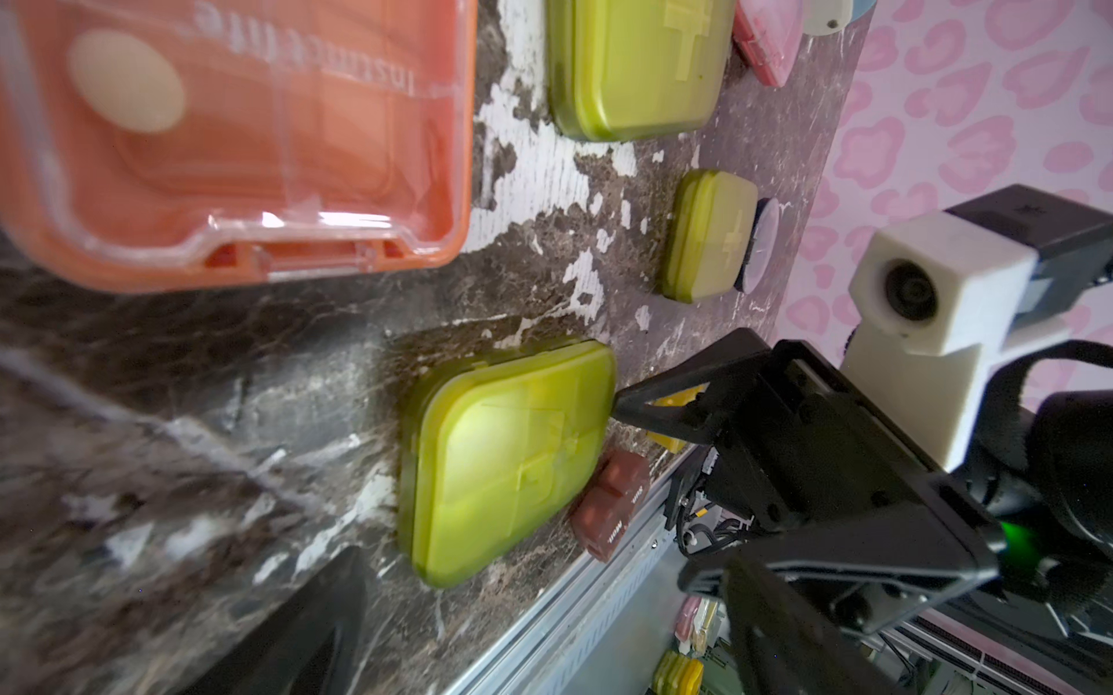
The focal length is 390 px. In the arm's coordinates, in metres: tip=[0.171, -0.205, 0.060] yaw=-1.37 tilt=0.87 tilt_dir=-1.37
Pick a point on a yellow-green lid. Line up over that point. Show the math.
Yellow-green lid: at (504, 428)
Spot straight below the gripper: (456, 494)
Gap right in the picture: about 0.020 m
Gap up in the picture: about 0.012 m
Picture right, in the arm's axes = (cos(yaw), sin(yaw)) = (cos(-1.37), sin(-1.37)) = (0.199, -0.980)
Picture up, in the arm's axes = (-sin(yaw), cos(yaw)) = (0.980, 0.199)
Move = gap right * picture right + gap up * picture up = 0.020 * (0.199, -0.980) + 0.012 * (0.980, 0.199) = (0.016, -0.017) m
New position = tip + move = (0.171, -0.205) + (0.016, -0.017) = (0.187, -0.222) m
Length of the move = sqrt(0.016^2 + (-0.017)^2) = 0.023 m
Lined up before moving (within 0.02 m)? 0.023 >= 0.02, so no
